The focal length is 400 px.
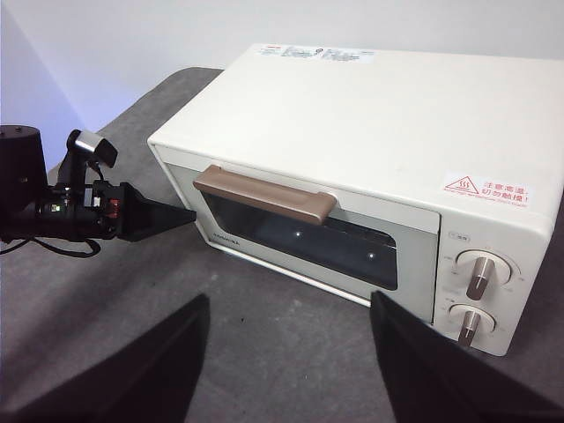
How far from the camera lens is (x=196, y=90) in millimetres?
888

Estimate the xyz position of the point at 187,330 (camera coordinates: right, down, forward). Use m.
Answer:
(-0.025, 0.030, 0.100)

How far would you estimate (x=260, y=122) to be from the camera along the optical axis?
386 millimetres

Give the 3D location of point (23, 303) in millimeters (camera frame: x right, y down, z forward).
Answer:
(-371, 131, 556)

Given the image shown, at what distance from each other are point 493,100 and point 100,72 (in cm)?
108.1

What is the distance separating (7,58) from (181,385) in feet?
4.479

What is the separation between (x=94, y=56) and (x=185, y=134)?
2.825ft

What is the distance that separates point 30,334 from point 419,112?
21.26 inches

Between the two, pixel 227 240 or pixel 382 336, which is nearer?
pixel 382 336

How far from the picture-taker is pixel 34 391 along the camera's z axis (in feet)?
1.505

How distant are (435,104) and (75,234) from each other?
1.207ft

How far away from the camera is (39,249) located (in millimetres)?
626

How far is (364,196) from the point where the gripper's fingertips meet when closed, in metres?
0.187

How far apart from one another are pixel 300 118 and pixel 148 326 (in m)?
0.316

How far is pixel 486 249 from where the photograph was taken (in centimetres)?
27.1

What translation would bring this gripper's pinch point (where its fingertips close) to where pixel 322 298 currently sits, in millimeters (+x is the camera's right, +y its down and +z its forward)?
(39, 74, 345)

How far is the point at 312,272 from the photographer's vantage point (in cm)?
44.0

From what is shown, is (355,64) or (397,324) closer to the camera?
(397,324)

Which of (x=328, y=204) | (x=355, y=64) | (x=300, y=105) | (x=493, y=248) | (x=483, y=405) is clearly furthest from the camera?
(x=355, y=64)

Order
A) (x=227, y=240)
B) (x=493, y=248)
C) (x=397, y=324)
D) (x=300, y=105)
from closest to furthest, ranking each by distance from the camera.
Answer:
(x=397, y=324) → (x=493, y=248) → (x=300, y=105) → (x=227, y=240)

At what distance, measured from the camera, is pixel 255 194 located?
331 mm

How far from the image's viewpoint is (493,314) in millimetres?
316

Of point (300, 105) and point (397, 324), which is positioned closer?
point (397, 324)

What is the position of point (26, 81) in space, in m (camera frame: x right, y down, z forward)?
(-0.778, -0.383, 1.182)

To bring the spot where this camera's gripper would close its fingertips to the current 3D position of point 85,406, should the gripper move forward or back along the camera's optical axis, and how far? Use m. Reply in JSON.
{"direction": "back", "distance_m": 0.055}

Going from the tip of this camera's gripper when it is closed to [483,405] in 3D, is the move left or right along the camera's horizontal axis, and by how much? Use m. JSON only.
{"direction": "right", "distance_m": 0.032}

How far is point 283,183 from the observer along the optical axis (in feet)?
1.104
